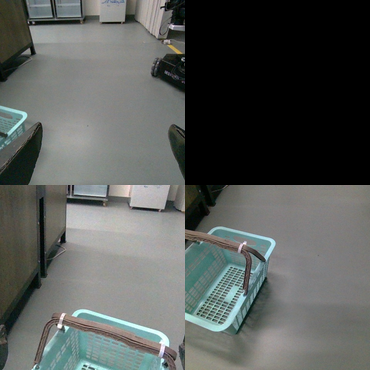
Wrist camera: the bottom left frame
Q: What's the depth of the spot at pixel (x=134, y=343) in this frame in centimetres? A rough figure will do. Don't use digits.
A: Forty-two centimetres
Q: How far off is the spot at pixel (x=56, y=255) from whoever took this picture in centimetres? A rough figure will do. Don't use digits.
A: One hundred fifty-two centimetres
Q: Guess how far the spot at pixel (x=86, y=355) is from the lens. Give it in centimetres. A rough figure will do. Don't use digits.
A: Seventy centimetres
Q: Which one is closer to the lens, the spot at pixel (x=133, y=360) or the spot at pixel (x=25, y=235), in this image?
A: The spot at pixel (x=133, y=360)
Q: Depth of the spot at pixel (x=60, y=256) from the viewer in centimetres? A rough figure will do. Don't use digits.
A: One hundred fifty-two centimetres
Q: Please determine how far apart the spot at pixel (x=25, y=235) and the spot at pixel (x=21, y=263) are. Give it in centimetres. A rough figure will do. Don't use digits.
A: Twelve centimetres
